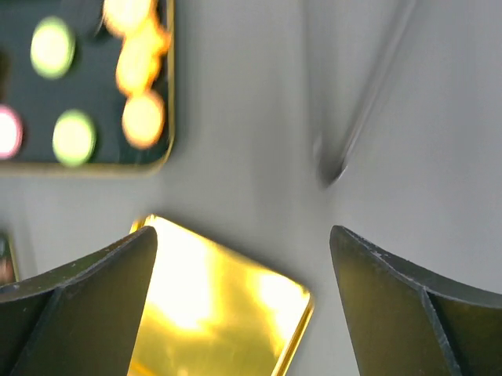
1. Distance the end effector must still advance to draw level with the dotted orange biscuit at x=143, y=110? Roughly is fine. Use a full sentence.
The approach-axis offset between the TCP and the dotted orange biscuit at x=143, y=110 is 15 cm.
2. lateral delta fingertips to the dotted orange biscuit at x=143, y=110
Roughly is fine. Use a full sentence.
The side-to-side move that centers the gripper on the dotted orange biscuit at x=143, y=110 is 9 cm left.
